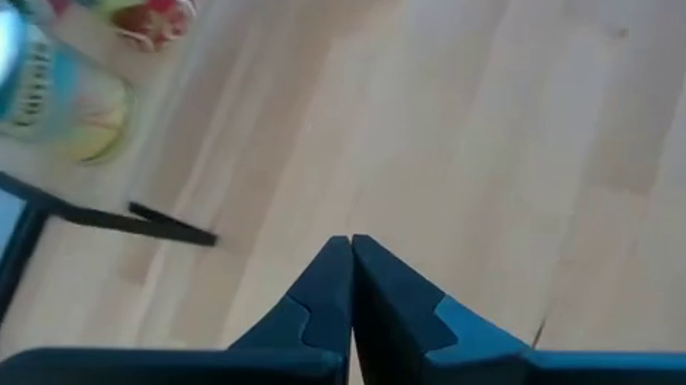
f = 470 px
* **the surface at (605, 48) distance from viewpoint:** 40 centimeters
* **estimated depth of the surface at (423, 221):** 40 centimeters
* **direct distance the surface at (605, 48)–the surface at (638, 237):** 15 centimeters
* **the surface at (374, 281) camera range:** 8 centimeters
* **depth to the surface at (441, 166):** 41 centimeters
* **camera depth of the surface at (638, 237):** 36 centimeters
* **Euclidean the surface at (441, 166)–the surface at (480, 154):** 3 centimeters
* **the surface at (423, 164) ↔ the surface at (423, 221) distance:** 5 centimeters
